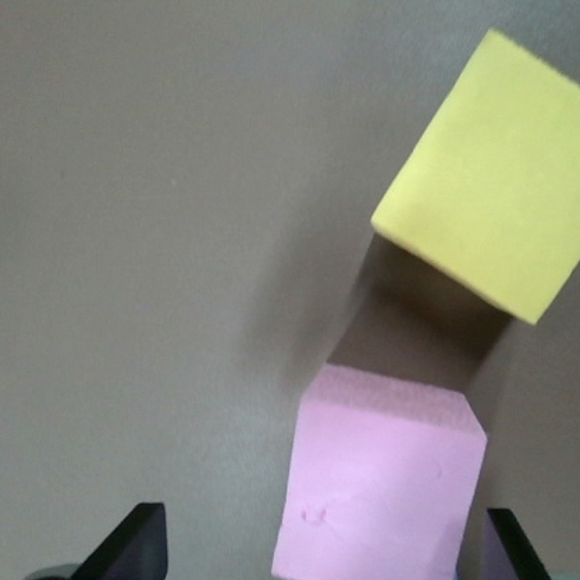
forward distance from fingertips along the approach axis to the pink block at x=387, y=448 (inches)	0.4
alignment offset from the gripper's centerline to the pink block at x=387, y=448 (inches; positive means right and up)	(0.8, 1.0)
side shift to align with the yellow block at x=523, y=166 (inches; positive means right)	2.3
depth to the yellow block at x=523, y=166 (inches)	6.1
